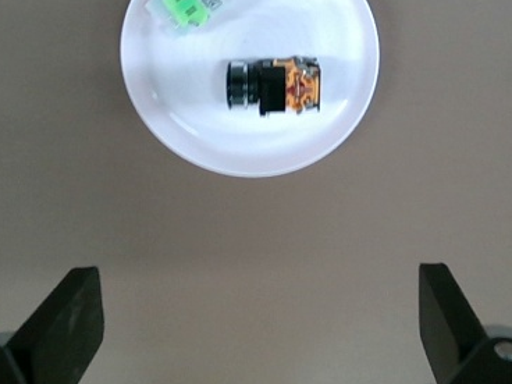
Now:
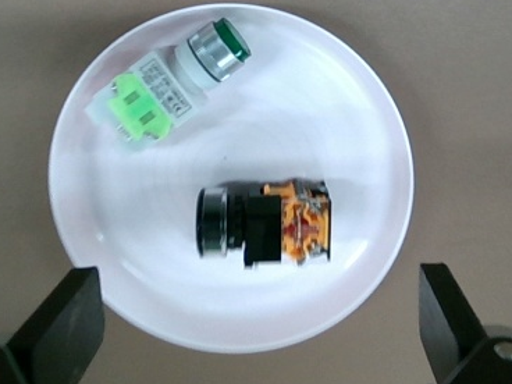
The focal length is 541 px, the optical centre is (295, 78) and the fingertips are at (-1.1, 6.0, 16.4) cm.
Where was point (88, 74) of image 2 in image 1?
out of view
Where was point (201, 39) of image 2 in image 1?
out of view
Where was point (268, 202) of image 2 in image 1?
[276, 71]
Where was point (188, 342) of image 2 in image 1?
[220, 170]
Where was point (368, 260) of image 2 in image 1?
[346, 114]
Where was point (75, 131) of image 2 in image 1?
[138, 21]
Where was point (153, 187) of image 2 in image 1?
[193, 61]
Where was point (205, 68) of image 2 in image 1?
out of view
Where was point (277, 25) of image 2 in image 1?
out of view
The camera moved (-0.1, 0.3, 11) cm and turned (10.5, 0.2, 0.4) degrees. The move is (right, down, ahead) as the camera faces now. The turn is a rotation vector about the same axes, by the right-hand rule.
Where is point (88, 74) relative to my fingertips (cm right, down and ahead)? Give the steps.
In image 1: out of view, so can't triangulate
Depth ~ 26.2 cm
Right of the camera = (x - centre x) * depth / focal length = (88 - 295) * 26.2 / 541 = -10.0 cm
Down from the camera = (y - centre y) * depth / focal length = (74 - 78) * 26.2 / 541 = -0.2 cm
From the fingertips = (right, down, depth) - fingertips = (-10.0, -0.2, 26.2) - (-1.1, 6.0, 16.4) = (-8.9, -6.2, 9.8) cm
Between the fingers? no
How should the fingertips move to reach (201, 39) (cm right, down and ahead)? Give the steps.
In image 1: out of view, so can't triangulate
Depth ~ 25.6 cm
Right of the camera = (x - centre x) * depth / focal length = (201 - 295) * 25.6 / 541 = -4.4 cm
Down from the camera = (y - centre y) * depth / focal length = (39 - 78) * 25.6 / 541 = -1.8 cm
From the fingertips = (right, down, depth) - fingertips = (-4.4, -1.8, 25.6) - (-1.1, 6.0, 16.4) = (-3.3, -7.8, 9.2) cm
Between the fingers? no
